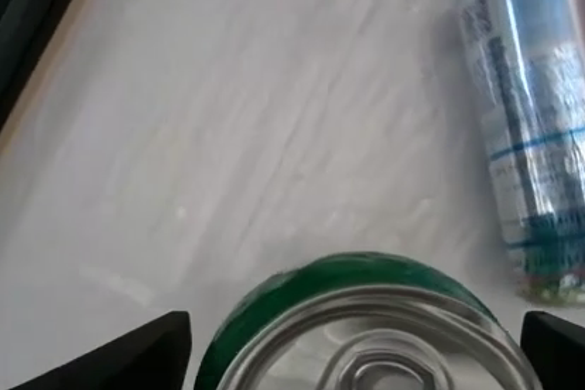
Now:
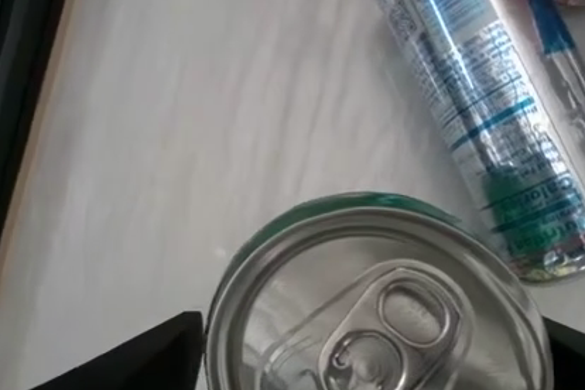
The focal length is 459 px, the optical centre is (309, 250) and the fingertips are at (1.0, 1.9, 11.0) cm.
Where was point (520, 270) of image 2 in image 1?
[533, 289]
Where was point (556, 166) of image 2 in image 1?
out of view
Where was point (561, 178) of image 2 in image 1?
out of view
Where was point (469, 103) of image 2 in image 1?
[522, 117]
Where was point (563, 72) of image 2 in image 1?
out of view
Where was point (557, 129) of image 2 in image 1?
out of view
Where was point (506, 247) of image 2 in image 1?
[524, 265]
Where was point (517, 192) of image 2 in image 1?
[550, 213]
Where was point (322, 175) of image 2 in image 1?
[348, 158]
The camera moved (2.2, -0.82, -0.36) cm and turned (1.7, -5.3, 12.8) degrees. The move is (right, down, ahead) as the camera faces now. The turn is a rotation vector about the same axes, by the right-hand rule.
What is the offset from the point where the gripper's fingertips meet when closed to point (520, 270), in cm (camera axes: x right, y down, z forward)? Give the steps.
Match in image 1: (533, 289)
Lens distortion: small
With the camera's turn undone = (533, 289) rotated by (-1.7, 5.3, -12.8) degrees = (593, 247)
Disparity in x = 593 - 520 = 73 px
Pixels from centre = 593 - 309 = 284 px
Depth = (focal length · move right - pixels from centre · move ahead) / disparity = (459 · 2.2 - 284 · (-0.36)) / 73 = (1009.8 - (-102.24)) / 73 = 1112.04 / 73 = 15.2 cm
Right of the camera = (x - centre x) · depth / focal length = (520 - 309) · 15.2 / 459 = 7.0 cm
Down from the camera = (y - centre y) · depth / focal length = (270 - 250) · 15.2 / 459 = 0.7 cm
From the fingertips = (right, down, depth) - fingertips = (7.0, 0.7, 15.2) - (1.0, 1.9, 11.0) = (6.0, -1.2, 4.2) cm
Is that point where the fingertips would close? no
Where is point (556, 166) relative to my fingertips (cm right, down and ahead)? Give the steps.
Match in image 1: out of view, so can't triangulate
Depth ≈ 14.0 cm
Right of the camera = (x - centre x) · depth / focal length = (556 - 309) · 14.0 / 459 = 7.5 cm
Down from the camera = (y - centre y) · depth / focal length = (166 - 250) · 14.0 / 459 = -2.6 cm
From the fingertips = (right, down, depth) - fingertips = (7.5, -2.6, 14.0) - (1.0, 1.9, 11.0) = (6.5, -4.5, 3.0) cm
Is that point where the fingertips would close? no
